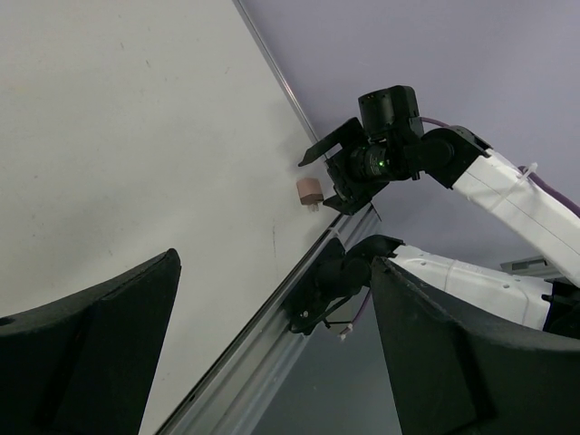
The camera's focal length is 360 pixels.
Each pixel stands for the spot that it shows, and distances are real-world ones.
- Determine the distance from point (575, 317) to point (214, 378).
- 0.407 meters.
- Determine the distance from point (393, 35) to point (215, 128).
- 0.368 meters.
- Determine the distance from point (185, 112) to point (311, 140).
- 0.298 meters.
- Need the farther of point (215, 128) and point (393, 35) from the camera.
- Point (393, 35).
